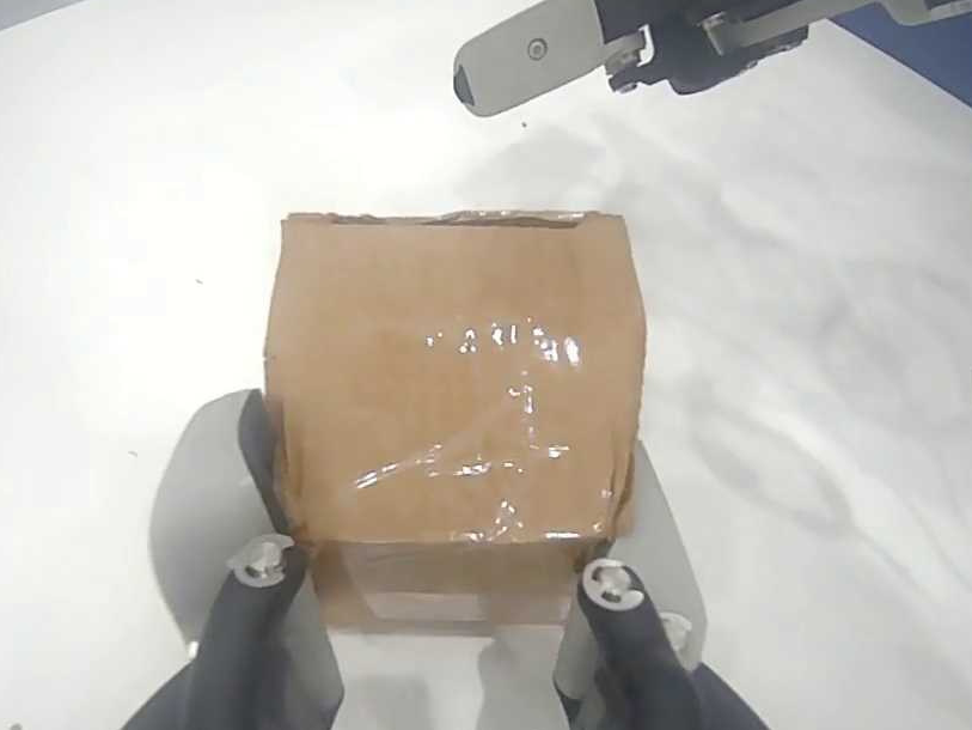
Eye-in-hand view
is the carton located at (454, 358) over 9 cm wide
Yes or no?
no

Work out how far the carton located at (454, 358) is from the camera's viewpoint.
11.2 cm

